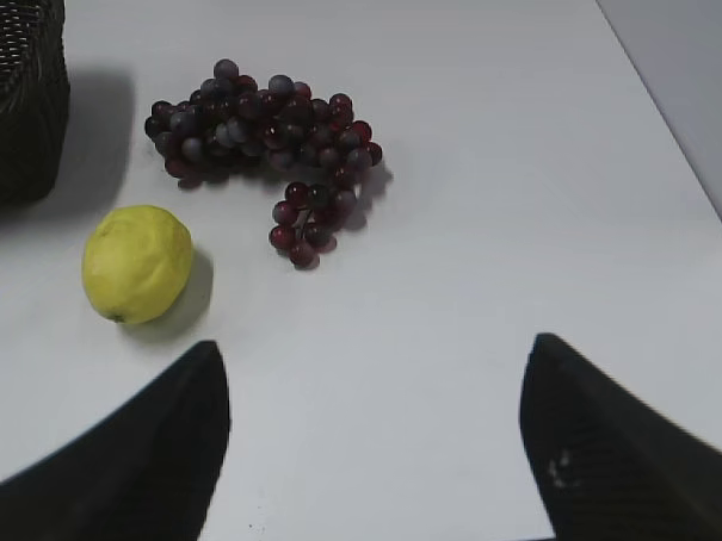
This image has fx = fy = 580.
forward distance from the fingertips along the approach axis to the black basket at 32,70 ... 310 millimetres
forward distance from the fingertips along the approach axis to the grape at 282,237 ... 271 millimetres
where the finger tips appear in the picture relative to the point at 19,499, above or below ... above
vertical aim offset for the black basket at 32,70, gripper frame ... up by 29 millimetres
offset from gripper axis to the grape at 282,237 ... left by 61 millimetres; down by 75 millimetres
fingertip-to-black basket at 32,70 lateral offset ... left by 220 millimetres
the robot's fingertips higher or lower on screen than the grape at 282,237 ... lower
